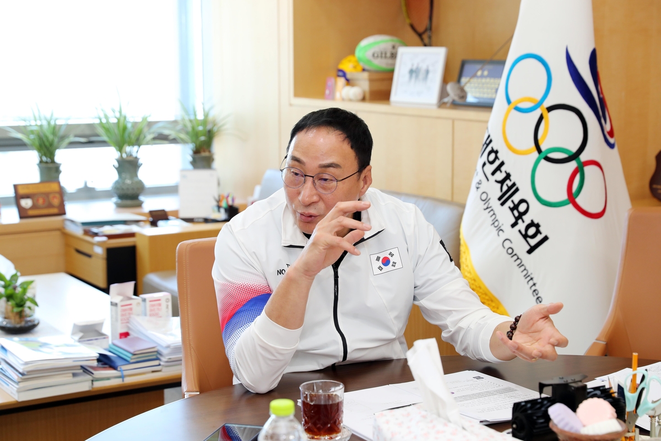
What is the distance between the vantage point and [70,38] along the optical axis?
4773 millimetres

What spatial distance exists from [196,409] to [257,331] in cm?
19

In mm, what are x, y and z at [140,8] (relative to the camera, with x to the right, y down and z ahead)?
(-1313, -1466, 4934)

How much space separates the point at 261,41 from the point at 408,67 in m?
1.13

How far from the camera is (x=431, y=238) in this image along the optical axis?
1729mm

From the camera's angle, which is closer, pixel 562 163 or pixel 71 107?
pixel 562 163

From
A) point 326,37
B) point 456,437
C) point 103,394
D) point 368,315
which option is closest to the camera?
point 456,437

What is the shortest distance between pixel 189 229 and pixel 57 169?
1.20 meters

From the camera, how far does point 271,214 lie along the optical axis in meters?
1.66

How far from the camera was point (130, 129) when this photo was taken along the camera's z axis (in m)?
4.66

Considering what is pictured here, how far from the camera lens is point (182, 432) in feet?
3.88

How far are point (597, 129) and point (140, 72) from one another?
11.6 feet

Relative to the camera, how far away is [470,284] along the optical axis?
105 inches

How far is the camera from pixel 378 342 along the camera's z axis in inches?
64.2

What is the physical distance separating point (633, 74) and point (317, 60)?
198 centimetres

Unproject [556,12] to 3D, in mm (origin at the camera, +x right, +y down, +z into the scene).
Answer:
(735, -676, 2318)

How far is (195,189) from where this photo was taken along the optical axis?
4.23 m

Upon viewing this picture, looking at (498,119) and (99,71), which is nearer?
(498,119)

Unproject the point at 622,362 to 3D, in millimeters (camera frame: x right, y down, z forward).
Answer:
(631, 308, 1540)

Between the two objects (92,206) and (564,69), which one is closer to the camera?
(564,69)

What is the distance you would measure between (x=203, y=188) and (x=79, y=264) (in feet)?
2.77

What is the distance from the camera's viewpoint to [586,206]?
2.31 metres

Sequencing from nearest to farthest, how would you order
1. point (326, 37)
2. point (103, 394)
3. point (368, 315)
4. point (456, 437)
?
point (456, 437)
point (368, 315)
point (103, 394)
point (326, 37)
